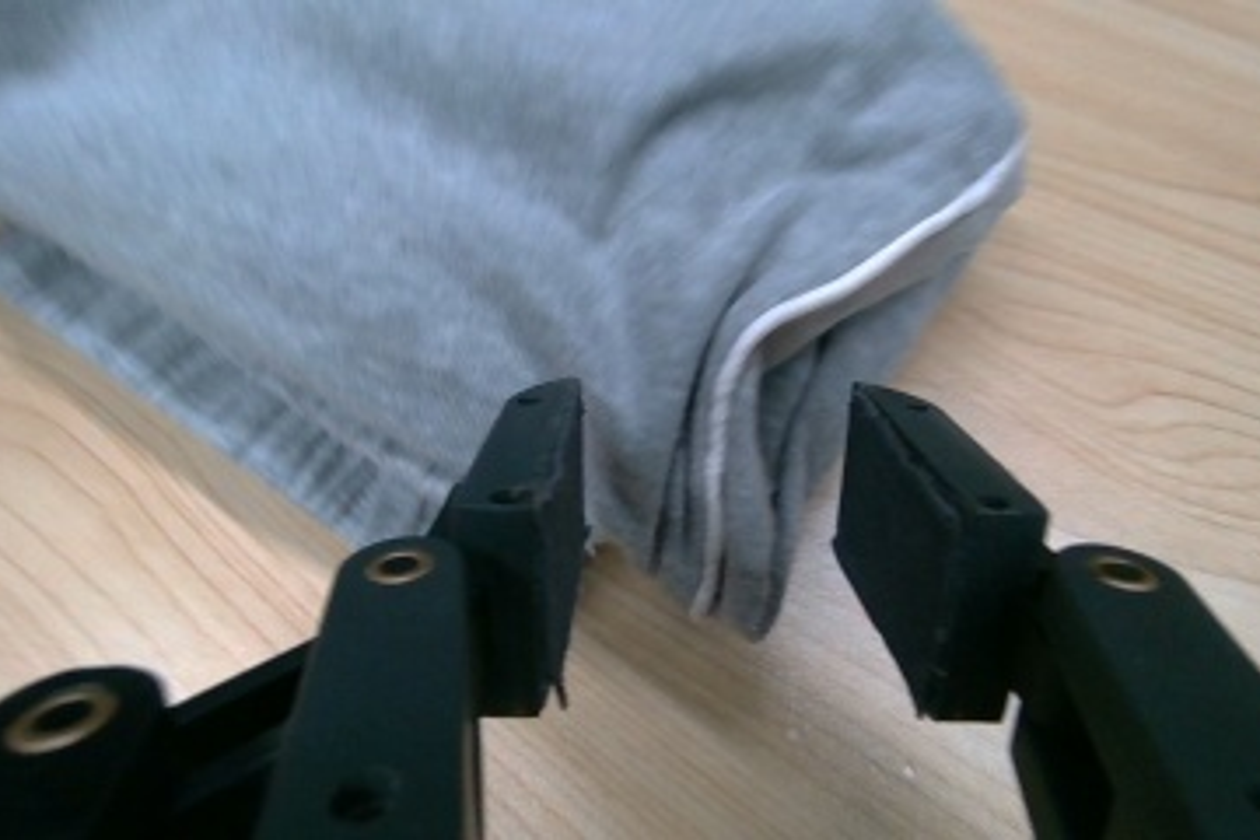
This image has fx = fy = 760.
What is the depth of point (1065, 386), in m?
0.16
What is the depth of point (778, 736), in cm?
13.4
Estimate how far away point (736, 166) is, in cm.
15.0
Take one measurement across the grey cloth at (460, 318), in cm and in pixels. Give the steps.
Actual size: about 20.5 cm
Opposite edges: (36, 318), (925, 318)
Size in pixels = 925 - 36 = 889 px
